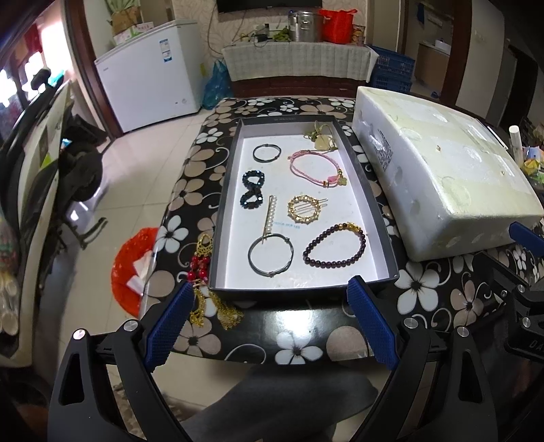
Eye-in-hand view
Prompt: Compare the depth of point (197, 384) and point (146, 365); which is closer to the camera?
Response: point (146, 365)

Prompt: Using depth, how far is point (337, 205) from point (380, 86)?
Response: 1.819 meters

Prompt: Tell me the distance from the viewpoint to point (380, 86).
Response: 1.340 meters

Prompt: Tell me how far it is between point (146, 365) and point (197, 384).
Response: 0.627 meters

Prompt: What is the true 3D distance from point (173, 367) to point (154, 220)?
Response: 0.618 meters

